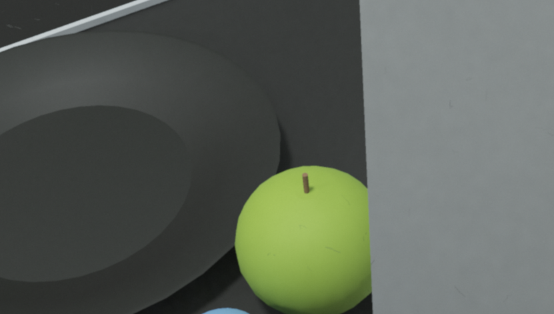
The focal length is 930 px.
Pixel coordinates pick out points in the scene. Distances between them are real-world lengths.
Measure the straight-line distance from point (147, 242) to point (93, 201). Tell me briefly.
It's about 45 mm.
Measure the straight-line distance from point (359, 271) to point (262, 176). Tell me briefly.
It's about 96 mm.
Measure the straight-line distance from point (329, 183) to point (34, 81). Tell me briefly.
It's about 239 mm.
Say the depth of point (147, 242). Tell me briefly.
The camera is 468 mm from point (147, 242).
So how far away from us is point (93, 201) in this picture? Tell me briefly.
About 493 mm.
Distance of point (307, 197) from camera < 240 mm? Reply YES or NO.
NO
